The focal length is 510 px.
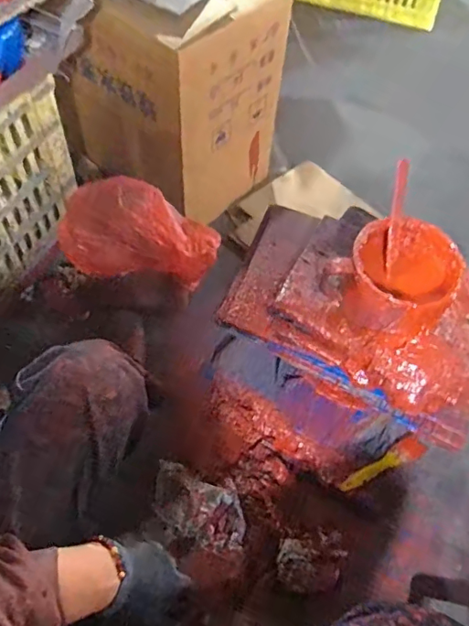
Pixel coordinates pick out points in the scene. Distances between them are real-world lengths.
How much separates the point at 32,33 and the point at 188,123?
0.29m

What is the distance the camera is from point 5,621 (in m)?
0.37

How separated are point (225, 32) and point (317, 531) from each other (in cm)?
83.2

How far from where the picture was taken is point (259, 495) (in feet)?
2.79

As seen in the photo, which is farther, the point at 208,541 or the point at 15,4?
the point at 208,541

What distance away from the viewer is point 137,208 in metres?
0.85

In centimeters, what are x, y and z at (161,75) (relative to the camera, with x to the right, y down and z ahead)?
(-13.0, -41.9, 92.5)

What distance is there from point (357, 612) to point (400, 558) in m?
0.41

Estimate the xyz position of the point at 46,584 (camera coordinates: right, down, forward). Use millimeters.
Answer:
(-154, 221, 403)

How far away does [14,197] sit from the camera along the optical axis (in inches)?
33.72

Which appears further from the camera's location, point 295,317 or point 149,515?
point 149,515

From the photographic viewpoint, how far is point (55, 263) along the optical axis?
1003mm

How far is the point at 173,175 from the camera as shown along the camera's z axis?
1.06 metres

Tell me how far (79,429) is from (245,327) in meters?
0.32

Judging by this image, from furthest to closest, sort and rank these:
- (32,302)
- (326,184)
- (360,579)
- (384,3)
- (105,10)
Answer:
1. (384,3)
2. (326,184)
3. (32,302)
4. (105,10)
5. (360,579)

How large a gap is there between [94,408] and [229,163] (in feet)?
2.62

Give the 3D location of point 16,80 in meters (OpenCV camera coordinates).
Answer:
(-0.311, -0.331, 0.739)

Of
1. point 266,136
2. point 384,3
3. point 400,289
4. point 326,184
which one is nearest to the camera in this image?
point 400,289

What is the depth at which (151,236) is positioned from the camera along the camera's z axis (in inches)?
33.06

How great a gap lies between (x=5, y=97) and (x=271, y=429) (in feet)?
2.20

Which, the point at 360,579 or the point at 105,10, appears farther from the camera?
the point at 105,10

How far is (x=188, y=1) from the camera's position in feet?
2.84

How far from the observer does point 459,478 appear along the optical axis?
2.961ft
